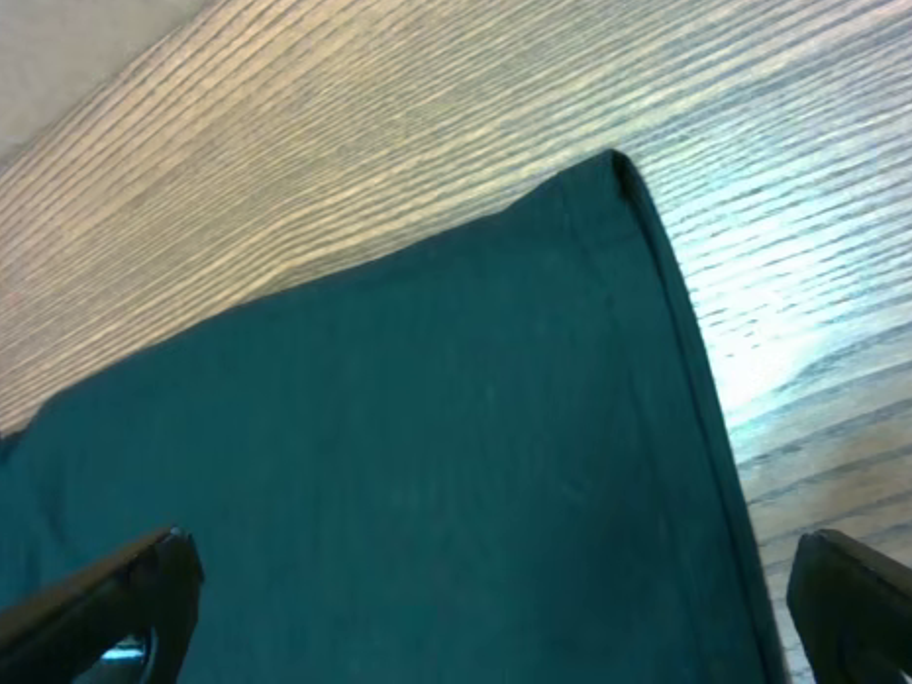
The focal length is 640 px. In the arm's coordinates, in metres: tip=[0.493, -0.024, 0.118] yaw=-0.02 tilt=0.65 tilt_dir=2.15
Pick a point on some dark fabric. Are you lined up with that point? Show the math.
Dark fabric: at (424, 439)
Where the gripper would land if lowered straight down: (644, 468)
Error right in the picture ≈ -0.082 m
Error up in the picture ≈ 0.006 m
Picture right, in the arm's axes = (cos(yaw), sin(yaw)) = (cos(-0.02), sin(-0.02)) = (1.000, -0.020)
Picture up, in the arm's axes = (-sin(yaw), cos(yaw)) = (0.020, 1.000)
Move = error right · picture right + error up · picture up = -0.082 · (1.000, -0.020) + 0.006 · (0.020, 1.000) = (-0.082, 0.008) m
New position = tip + move = (0.493, -0.024) + (-0.082, 0.008) = (0.411, -0.016) m
Distance to move = √((-0.082)² + 0.008²) = 0.082 m
Lined up (within 0.02 m)? 0.082 ≥ 0.02, so no
